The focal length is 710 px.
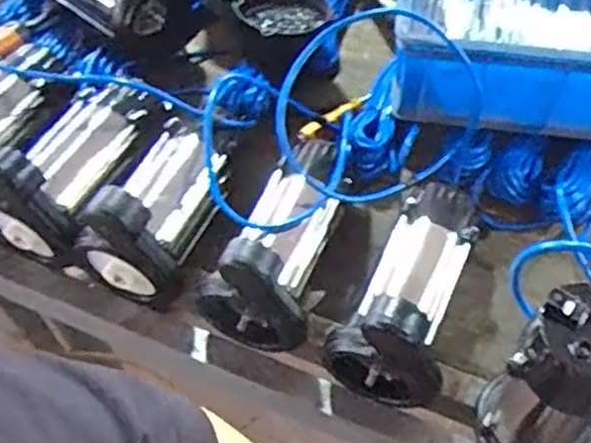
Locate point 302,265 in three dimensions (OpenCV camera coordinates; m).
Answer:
(0.009, 0.048, 0.792)

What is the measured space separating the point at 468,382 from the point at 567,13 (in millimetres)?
556

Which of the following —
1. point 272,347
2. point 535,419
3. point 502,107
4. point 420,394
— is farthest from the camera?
point 502,107

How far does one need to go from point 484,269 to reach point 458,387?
0.169 meters

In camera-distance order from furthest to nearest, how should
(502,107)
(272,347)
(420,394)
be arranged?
(502,107), (272,347), (420,394)

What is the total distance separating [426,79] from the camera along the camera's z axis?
2.787 ft

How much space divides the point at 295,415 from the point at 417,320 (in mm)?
207

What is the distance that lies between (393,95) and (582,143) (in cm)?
25.6

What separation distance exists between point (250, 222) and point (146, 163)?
0.155m

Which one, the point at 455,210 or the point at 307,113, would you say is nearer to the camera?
the point at 455,210

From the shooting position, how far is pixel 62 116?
0.907 m

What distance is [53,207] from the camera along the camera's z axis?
805 mm

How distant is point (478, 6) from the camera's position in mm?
976

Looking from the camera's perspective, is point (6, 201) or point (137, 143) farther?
point (137, 143)

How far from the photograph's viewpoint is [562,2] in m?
0.979

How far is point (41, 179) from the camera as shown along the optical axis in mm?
794

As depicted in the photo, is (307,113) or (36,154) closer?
(36,154)

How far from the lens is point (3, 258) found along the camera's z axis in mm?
883

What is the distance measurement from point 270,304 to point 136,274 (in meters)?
0.161

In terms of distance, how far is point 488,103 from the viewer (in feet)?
2.865

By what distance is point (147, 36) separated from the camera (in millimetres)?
1024

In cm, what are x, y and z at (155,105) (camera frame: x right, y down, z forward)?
(-17.5, -14.6, 91.7)

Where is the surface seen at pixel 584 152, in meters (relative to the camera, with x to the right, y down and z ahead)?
(0.366, -0.088, 0.868)
